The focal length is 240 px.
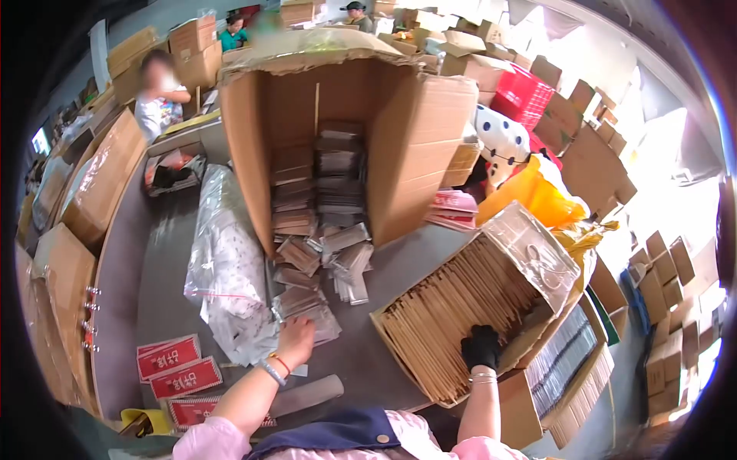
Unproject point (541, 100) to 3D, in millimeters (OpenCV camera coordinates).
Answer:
(1565, -1285, 1540)

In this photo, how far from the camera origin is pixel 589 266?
1.940 feet

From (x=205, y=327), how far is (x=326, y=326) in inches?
12.53

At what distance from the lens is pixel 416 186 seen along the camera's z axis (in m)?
0.482

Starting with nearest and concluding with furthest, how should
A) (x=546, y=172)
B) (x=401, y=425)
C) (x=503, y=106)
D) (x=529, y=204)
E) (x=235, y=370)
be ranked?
(x=401, y=425), (x=235, y=370), (x=546, y=172), (x=529, y=204), (x=503, y=106)

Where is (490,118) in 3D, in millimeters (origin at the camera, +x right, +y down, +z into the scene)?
(659, -680, 1118)

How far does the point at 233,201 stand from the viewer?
0.503 meters

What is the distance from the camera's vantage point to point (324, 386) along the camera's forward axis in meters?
0.452

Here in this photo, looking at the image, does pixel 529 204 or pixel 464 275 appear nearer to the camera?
pixel 464 275

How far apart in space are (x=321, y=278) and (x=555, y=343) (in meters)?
0.850

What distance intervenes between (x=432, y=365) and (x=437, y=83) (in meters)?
0.549

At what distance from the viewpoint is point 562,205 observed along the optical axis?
0.607m

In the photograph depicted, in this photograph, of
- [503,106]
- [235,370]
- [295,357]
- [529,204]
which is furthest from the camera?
[503,106]

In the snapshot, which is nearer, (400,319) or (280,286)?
(400,319)

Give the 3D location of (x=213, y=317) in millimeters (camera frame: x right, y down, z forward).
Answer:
(-382, 192, 431)

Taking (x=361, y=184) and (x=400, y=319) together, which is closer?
(x=400, y=319)

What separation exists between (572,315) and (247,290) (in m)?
1.099

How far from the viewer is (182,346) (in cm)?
45.9

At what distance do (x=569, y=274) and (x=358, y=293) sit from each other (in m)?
0.564

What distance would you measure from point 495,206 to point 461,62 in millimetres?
1347

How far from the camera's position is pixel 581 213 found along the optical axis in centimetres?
68.2

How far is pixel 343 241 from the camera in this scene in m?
0.618

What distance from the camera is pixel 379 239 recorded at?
2.002ft
